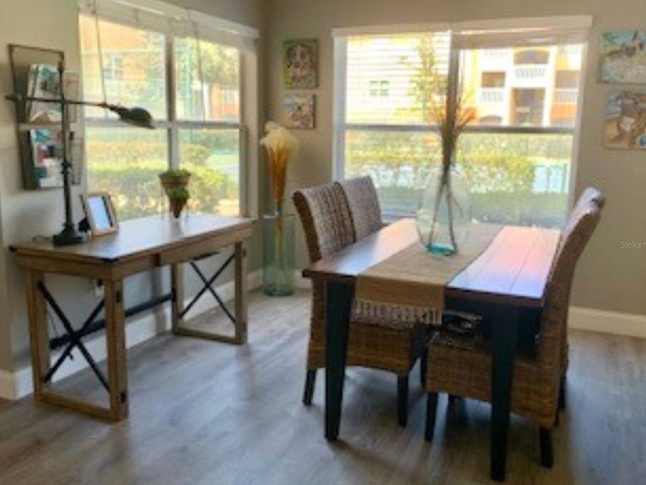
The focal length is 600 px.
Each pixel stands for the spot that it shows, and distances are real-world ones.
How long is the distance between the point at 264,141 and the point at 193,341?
162cm

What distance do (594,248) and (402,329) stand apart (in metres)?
2.03

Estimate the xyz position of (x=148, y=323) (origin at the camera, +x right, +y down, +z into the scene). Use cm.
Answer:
(-107, 50, 366)

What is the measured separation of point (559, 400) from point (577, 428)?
14 centimetres

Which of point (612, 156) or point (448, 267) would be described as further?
point (612, 156)

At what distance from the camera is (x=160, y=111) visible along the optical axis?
3.71m

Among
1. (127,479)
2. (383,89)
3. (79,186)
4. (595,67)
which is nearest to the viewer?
(127,479)

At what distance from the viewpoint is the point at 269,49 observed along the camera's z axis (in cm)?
465

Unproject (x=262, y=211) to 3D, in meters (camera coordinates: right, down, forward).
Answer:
(-0.49, -0.25, 4.86)

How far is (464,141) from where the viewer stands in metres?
4.24

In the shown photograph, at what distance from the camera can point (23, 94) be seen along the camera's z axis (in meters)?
2.71

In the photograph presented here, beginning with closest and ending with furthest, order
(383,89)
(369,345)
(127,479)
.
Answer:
(127,479)
(369,345)
(383,89)

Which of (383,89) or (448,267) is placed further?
(383,89)

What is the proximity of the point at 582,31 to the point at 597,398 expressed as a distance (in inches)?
89.1

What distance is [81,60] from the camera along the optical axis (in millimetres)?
3064

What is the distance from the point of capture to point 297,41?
14.9ft

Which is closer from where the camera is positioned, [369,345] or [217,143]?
[369,345]

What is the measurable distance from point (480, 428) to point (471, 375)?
47 centimetres

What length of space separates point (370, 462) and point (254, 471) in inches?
17.9

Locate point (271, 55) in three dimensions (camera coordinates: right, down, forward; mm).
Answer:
(-397, -1449, 4652)

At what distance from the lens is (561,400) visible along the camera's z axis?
9.31ft

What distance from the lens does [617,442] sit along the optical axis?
254 centimetres

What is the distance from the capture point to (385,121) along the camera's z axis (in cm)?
452
